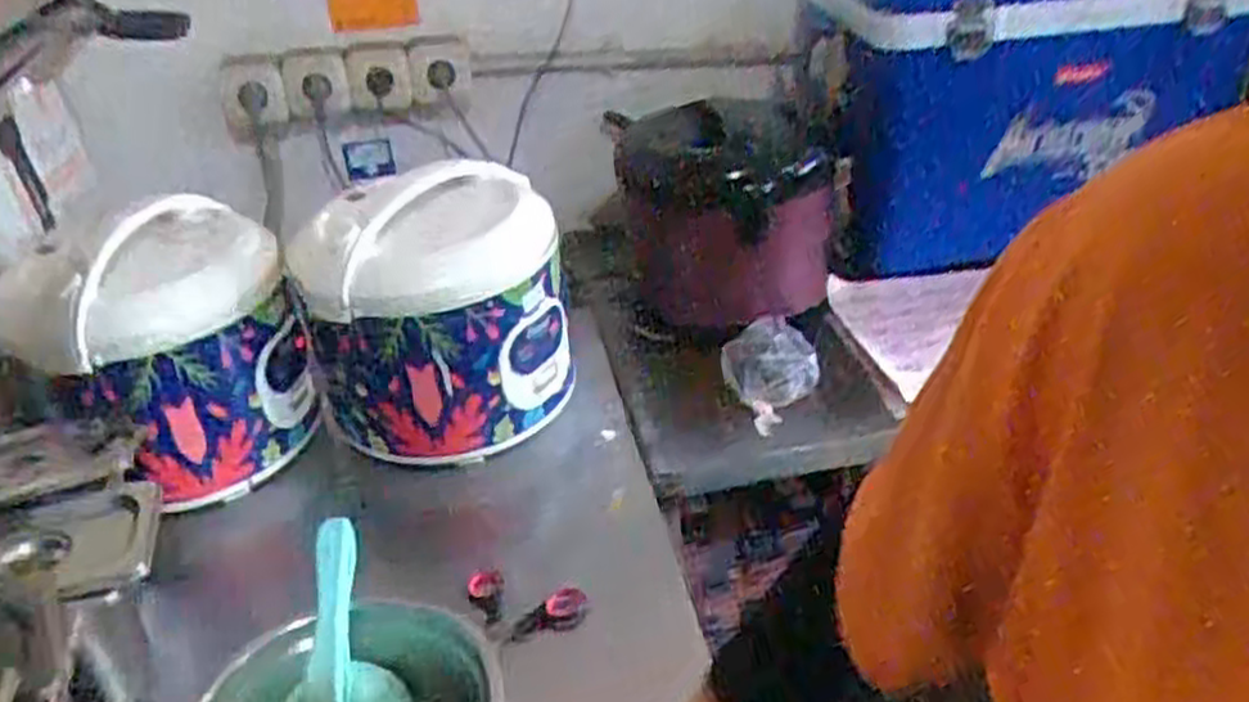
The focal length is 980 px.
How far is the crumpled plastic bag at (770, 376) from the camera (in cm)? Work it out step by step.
Opposite edges: (744, 328), (800, 400)
Actual size ≈ 10.6 cm
Apparent size = sqrt((800 - 744)^2 + (400 - 328)^2) = 91 px
Distance from the camera = focal length * actual size / apparent size = 980 * 10.6 / 91 = 114.2 cm
